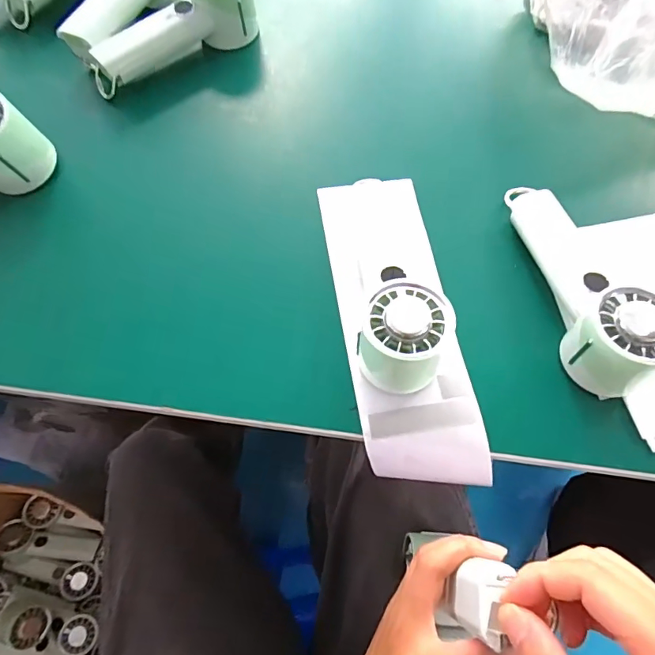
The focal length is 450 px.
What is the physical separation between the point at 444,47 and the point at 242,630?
0.676 meters

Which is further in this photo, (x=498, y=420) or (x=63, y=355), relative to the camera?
(x=63, y=355)

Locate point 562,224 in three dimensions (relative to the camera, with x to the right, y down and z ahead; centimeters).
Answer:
(20.1, -8.8, 37.0)

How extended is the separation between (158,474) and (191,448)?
4.7 cm

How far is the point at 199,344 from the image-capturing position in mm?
711

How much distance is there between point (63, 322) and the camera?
0.597 meters

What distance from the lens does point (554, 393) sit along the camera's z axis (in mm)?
343

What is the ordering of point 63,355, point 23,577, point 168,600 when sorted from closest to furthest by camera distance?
point 168,600
point 63,355
point 23,577

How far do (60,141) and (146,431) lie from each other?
32.7 cm

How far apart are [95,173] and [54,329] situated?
228 millimetres

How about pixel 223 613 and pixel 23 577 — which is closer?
pixel 223 613

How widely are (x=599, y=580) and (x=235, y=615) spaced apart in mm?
361

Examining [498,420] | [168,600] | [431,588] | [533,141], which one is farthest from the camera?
[533,141]

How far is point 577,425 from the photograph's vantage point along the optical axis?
0.335m

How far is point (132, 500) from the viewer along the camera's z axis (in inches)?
19.44

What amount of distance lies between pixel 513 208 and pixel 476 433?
0.659ft

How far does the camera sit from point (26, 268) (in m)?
0.491

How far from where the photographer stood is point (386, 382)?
0.326 meters

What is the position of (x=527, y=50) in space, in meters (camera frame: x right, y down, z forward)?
(0.237, -0.328, 0.510)

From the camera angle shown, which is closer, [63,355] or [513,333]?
[513,333]

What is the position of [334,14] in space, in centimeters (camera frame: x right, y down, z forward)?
(0.9, -37.7, 52.8)

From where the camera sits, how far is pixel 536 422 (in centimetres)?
34.0

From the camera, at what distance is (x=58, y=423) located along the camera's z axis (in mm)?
874
